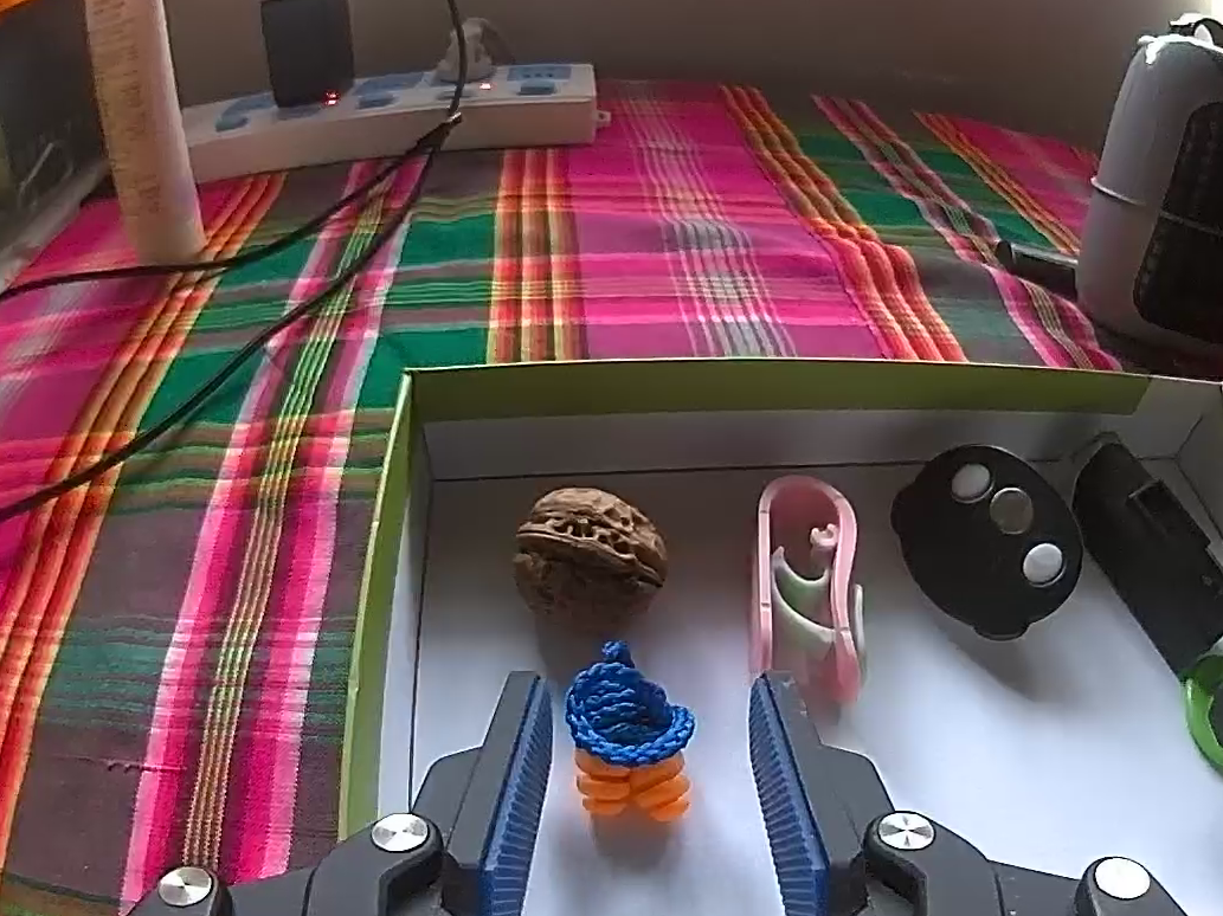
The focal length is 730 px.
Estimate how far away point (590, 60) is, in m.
0.444
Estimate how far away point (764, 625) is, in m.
0.137
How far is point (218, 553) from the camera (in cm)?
16.0
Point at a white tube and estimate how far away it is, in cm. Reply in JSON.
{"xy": [132, 69], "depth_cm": 18.6}
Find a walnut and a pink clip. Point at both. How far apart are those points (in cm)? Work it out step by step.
Walnut: at (592, 560), depth: about 13.8 cm
Pink clip: at (810, 613), depth: about 14.5 cm
Difference in the image plane: about 4.5 cm
Depth difference = 14.5 - 13.8 = 0.7 cm
Distance = sqrt(difference in the image plane^2 + depth difference^2) = sqrt(4.5^2 + 0.7^2) = 4.6 cm
